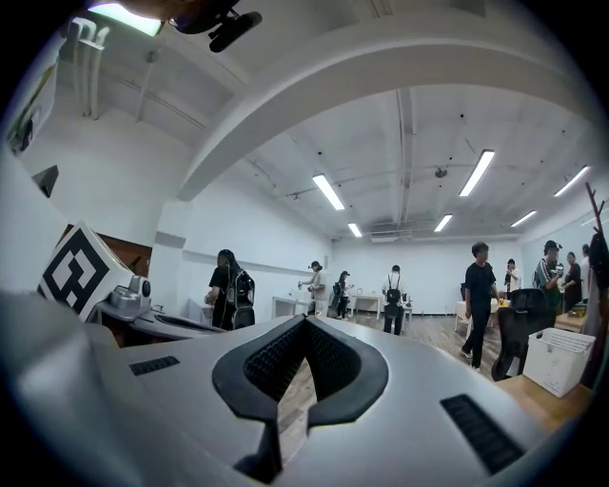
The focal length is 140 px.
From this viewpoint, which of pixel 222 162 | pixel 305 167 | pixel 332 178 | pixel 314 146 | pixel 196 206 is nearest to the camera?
pixel 222 162

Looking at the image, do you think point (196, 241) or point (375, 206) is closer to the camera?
point (196, 241)

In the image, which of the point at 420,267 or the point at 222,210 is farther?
the point at 420,267

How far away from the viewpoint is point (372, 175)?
270.5 cm

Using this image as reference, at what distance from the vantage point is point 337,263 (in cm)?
640.5

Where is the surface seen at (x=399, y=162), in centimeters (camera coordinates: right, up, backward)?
(182.9, 162.9, -231.4)

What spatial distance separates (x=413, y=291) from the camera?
456.0 cm

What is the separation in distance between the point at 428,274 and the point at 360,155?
195.51 inches

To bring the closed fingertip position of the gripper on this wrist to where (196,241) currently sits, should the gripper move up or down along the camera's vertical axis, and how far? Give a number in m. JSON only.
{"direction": "up", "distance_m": 0.114}

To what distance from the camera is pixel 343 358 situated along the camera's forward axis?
6.3 cm

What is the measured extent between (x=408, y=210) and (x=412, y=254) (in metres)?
1.83

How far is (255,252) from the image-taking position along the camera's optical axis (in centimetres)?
300.1

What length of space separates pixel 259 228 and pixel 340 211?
268.2 centimetres

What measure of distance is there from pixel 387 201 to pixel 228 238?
411.5 centimetres

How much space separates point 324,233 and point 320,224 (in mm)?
718

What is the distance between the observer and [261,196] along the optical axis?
309.4 centimetres

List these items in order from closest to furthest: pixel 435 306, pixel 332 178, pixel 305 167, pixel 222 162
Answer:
1. pixel 222 162
2. pixel 305 167
3. pixel 332 178
4. pixel 435 306

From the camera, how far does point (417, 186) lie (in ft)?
9.74

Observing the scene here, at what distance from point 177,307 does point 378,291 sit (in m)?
6.09

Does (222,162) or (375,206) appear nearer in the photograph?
(222,162)

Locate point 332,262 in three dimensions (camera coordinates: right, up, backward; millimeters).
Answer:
(1221, -832, -6531)

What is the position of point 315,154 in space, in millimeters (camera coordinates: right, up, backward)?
(171, 1647, -2367)

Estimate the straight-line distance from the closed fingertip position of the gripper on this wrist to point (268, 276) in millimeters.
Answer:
3492

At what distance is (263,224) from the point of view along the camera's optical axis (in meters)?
3.18

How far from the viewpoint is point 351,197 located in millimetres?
3744

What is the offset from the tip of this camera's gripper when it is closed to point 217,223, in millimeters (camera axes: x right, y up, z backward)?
(-1523, 433, -2143)

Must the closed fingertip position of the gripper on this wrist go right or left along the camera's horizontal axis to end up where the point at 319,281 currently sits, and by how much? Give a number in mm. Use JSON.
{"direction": "right", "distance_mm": 300}
